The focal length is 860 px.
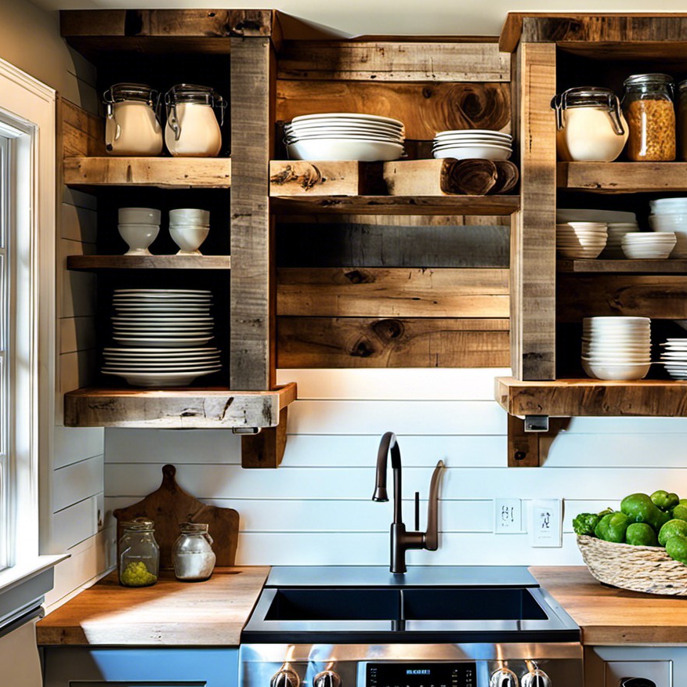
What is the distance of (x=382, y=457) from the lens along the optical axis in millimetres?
2203

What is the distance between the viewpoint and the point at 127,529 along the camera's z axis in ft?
7.73

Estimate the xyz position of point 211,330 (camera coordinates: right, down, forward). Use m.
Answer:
(-0.35, -0.04, 2.31)

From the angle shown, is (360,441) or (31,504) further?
(360,441)

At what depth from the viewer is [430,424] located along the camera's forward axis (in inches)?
98.0

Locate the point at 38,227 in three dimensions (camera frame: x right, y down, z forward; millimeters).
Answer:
(-717, -272, 2046)

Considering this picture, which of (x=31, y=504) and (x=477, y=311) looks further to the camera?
(x=477, y=311)

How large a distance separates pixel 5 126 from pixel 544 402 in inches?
55.6

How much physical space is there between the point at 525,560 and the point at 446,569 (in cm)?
24

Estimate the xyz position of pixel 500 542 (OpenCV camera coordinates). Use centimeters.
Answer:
(46, 58, 248)

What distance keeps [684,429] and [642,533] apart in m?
0.46

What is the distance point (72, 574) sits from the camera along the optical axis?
2.19 meters

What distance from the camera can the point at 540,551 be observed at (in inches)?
97.1

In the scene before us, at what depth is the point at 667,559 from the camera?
2104 millimetres

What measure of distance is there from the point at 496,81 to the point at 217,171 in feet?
2.81

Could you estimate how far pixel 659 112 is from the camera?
223cm

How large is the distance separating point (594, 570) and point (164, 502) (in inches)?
47.7

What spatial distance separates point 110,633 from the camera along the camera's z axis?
1.95m

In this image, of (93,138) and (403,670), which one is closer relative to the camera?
(403,670)

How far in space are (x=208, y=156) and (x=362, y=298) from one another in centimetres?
59

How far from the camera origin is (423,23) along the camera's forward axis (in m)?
2.28
